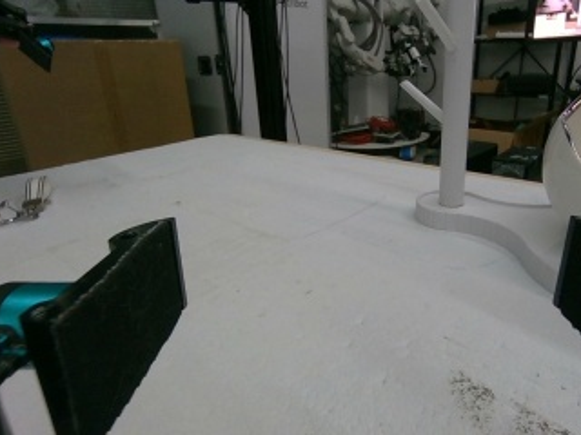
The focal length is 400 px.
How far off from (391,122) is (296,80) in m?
0.940

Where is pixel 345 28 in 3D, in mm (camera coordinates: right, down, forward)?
(390, -1321, 2711)

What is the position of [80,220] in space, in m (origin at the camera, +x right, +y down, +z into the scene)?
(-0.200, 0.003, 0.396)

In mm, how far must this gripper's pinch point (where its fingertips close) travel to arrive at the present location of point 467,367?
100

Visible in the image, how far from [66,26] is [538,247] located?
2.301 m

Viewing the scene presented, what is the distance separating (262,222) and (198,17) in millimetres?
2273

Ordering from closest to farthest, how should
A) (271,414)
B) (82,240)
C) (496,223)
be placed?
(271,414), (496,223), (82,240)

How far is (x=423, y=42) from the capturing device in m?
2.891

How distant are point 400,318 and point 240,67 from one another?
195.5 cm

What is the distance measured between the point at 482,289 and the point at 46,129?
2.132 metres

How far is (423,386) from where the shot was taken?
0.160m

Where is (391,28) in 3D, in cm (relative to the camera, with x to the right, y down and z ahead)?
(79.1, -148.2, 300.9)

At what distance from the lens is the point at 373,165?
1.612 ft

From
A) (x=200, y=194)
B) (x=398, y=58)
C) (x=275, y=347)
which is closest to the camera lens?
(x=275, y=347)

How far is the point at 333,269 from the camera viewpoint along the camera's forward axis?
0.260 meters

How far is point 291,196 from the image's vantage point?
0.405 meters

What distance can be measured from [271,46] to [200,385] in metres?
1.407

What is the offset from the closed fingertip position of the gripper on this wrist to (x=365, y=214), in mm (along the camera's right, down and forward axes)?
(47, -11, 230)

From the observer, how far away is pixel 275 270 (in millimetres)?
267

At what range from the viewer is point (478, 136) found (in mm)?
2295

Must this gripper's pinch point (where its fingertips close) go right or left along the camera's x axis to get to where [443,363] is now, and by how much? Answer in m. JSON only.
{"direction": "right", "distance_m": 0.050}

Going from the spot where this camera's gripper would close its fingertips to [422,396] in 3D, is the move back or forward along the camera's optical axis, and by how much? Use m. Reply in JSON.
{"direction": "forward", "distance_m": 0.045}

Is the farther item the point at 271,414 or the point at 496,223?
the point at 496,223

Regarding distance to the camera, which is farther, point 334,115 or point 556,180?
point 334,115

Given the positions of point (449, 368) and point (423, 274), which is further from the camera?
point (423, 274)

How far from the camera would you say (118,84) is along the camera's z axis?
6.512 ft

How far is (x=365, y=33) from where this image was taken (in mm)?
2938
